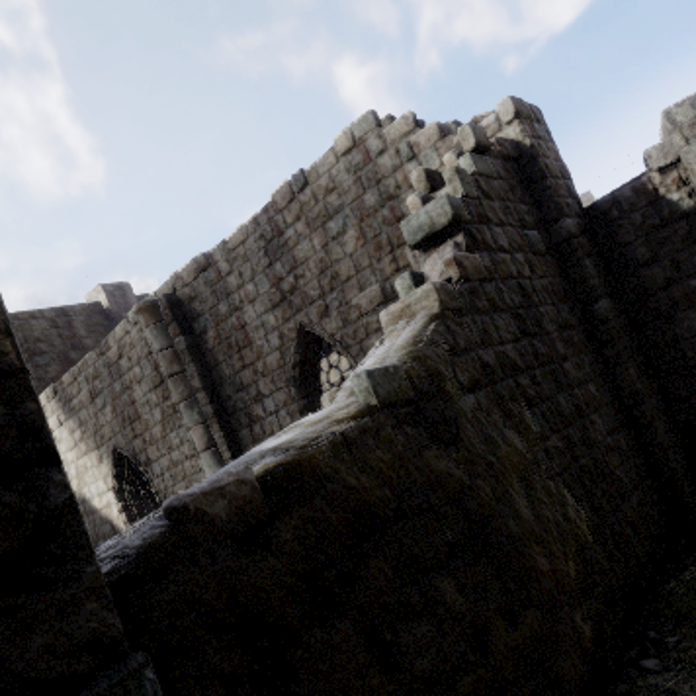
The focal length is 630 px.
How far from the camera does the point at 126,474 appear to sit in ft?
64.0

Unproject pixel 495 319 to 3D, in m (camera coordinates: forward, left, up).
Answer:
(7.46, -1.81, 0.34)

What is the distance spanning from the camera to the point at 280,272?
14.1m

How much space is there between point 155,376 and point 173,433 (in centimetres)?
156

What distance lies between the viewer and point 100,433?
1947 centimetres

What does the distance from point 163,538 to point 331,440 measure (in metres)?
1.47

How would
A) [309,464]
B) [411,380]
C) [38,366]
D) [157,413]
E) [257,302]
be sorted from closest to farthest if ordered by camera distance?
[309,464] < [411,380] < [257,302] < [157,413] < [38,366]

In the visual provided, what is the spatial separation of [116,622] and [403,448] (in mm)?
2808

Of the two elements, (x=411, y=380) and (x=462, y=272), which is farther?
(x=462, y=272)

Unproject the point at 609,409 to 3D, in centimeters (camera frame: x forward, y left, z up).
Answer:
(879, -388, -92)

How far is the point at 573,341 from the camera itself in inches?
348

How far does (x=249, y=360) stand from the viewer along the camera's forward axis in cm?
1517

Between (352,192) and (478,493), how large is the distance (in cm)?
827

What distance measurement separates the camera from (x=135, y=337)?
17713 mm

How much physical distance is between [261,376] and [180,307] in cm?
294

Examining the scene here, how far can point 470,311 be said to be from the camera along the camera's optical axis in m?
7.08

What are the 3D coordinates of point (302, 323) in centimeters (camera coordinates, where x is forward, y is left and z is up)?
(1386, 92, 51)

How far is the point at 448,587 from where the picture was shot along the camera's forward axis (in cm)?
490

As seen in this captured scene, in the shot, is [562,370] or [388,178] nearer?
[562,370]

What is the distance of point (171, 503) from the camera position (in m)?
3.73

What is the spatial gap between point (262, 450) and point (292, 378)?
9.59m

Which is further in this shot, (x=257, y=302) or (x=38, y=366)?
(x=38, y=366)

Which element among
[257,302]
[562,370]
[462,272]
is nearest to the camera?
[462,272]
